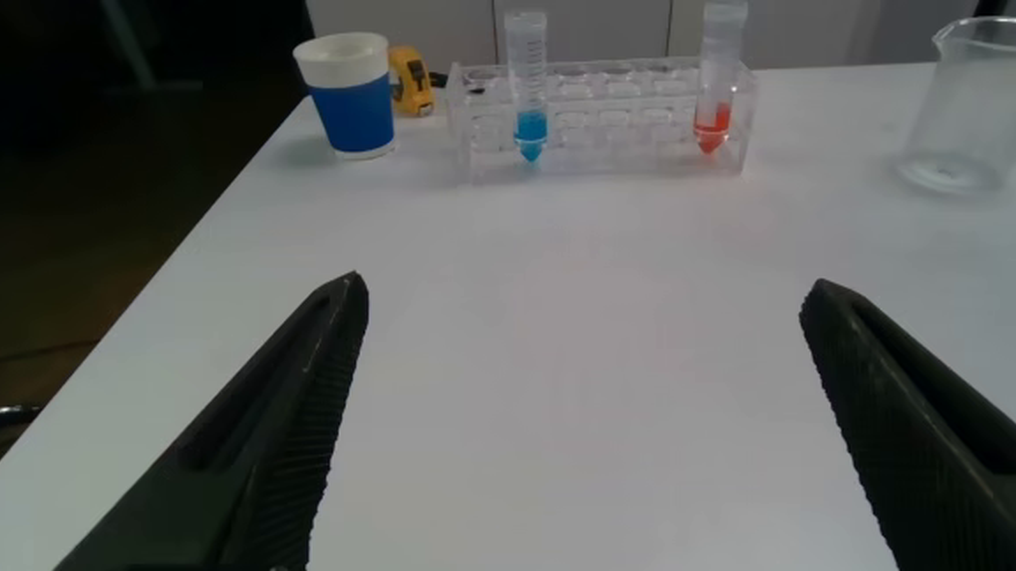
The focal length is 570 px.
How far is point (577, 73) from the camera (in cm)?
47.3
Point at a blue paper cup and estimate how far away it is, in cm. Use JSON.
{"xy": [343, 60], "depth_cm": 45.2}
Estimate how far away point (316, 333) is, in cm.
9.1
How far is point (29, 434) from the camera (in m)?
0.29
